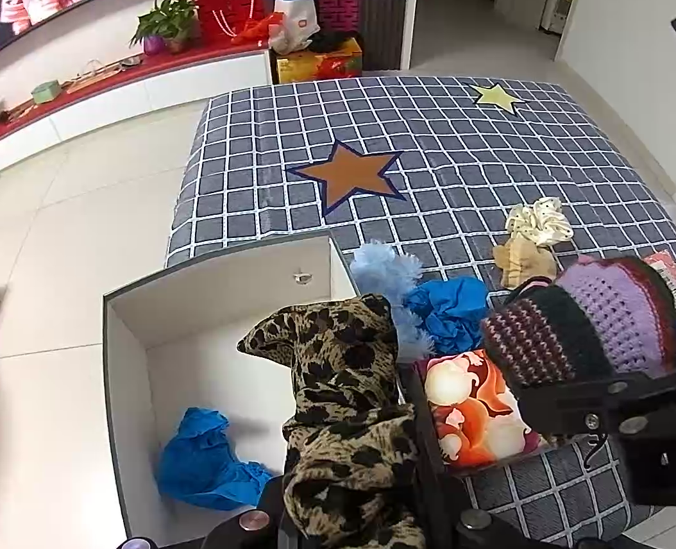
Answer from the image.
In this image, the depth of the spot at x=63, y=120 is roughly 1.497 m.
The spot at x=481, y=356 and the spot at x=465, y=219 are 0.222 m apart.
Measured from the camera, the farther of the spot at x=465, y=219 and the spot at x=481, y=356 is the spot at x=465, y=219.
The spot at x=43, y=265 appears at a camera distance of 1.179 m.
